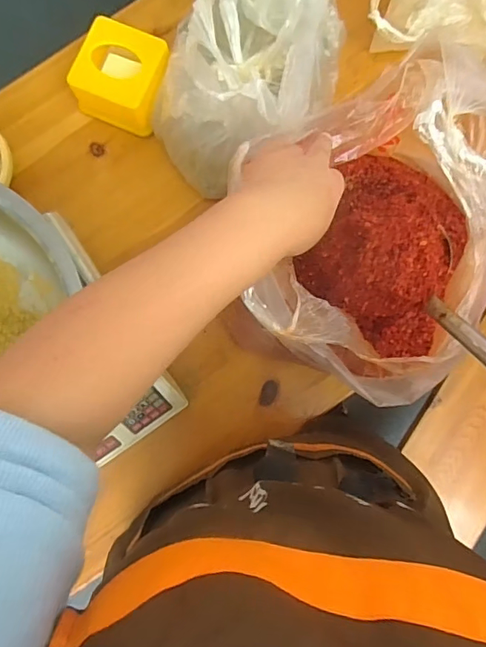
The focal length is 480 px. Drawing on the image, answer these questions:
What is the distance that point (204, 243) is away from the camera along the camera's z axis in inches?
12.39

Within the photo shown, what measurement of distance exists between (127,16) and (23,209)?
44.6 centimetres

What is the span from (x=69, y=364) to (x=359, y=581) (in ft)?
0.60

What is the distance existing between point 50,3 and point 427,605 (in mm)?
2009

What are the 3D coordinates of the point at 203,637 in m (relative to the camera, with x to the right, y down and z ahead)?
(-0.015, 0.115, 0.175)

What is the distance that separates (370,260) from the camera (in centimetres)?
44.5

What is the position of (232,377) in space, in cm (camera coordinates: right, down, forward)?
(-1.4, 7.7, 68.9)

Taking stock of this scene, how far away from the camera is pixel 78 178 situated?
714 millimetres

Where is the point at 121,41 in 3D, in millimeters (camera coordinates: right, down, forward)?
(-169, -392, 666)

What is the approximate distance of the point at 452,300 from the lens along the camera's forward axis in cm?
48.0

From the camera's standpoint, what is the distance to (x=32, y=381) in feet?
0.86

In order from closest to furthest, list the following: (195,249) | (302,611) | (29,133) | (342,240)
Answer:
(302,611) < (195,249) < (342,240) < (29,133)

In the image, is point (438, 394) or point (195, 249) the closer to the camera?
point (195, 249)

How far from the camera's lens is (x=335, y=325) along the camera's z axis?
0.44 meters

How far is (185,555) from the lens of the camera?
0.770ft

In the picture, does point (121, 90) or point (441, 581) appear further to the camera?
point (121, 90)

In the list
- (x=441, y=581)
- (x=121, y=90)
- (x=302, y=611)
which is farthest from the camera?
(x=121, y=90)

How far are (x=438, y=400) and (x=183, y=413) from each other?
0.57m

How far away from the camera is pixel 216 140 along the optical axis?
0.59 metres

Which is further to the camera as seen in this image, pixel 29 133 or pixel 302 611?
pixel 29 133

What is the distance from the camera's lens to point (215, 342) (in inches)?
27.39

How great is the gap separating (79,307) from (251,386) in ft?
1.41

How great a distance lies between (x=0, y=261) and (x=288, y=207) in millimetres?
411
